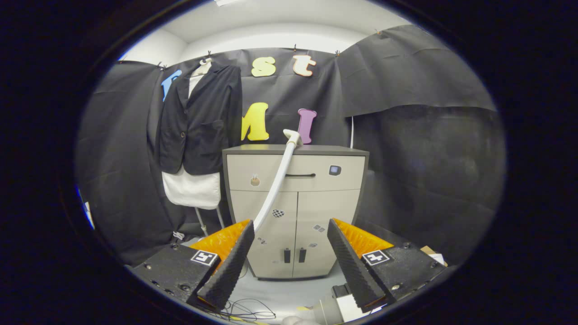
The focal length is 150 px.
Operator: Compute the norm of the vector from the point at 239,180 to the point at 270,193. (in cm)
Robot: around 14.2cm
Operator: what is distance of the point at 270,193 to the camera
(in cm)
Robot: around 42.8cm
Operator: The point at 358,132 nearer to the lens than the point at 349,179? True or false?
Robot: false
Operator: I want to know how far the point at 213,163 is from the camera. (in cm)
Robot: around 53.1cm
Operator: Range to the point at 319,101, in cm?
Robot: around 102.8cm
